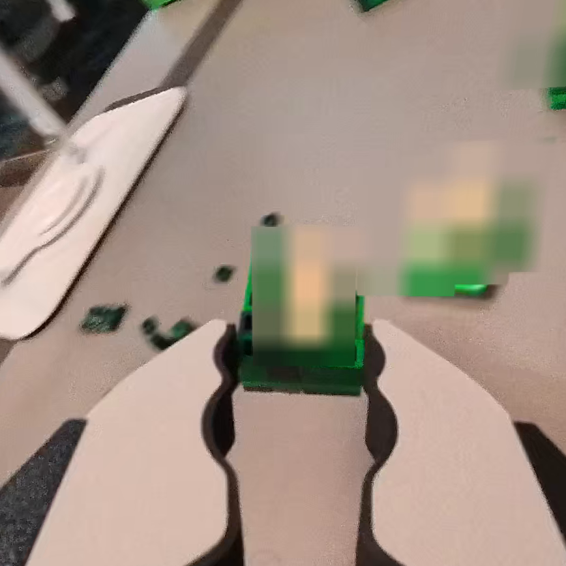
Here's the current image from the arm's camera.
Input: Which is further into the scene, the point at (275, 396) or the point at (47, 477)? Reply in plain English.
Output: Seen from the camera, of the point at (275, 396) and the point at (47, 477) the further one is the point at (275, 396).
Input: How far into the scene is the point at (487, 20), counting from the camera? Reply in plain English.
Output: The distance between the lens and the point at (487, 20) is 260 millimetres.
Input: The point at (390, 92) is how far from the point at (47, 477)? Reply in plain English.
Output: The real-world distance between the point at (47, 477) and the point at (390, 92) is approximately 244 millimetres.
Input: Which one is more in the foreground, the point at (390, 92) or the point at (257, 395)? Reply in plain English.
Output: Looking at the point at (390, 92) and the point at (257, 395), what sits nearer the lens is the point at (257, 395).
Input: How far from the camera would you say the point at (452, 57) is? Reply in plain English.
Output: The distance between the lens and the point at (452, 57) is 259 millimetres.
